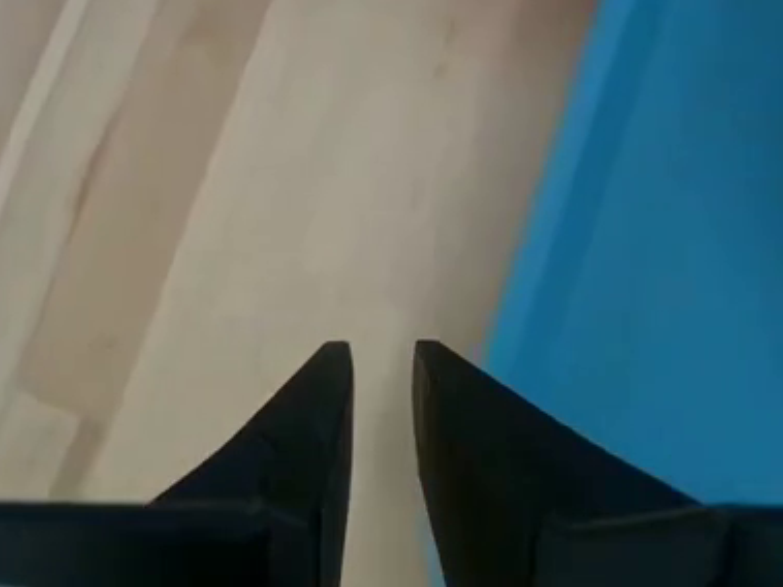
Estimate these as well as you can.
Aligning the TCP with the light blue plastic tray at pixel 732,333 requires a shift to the right.
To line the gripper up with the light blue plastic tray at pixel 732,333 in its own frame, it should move 13.7cm right and 4.9cm down.
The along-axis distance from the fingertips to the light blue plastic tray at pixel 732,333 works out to 11.5cm.
